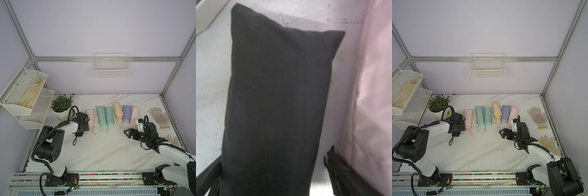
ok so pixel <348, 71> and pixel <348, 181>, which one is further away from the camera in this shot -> Pixel <348, 71> is the more distant one.
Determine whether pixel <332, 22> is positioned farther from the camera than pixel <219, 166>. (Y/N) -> Y
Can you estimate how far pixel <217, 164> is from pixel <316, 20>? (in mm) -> About 133 mm apart.
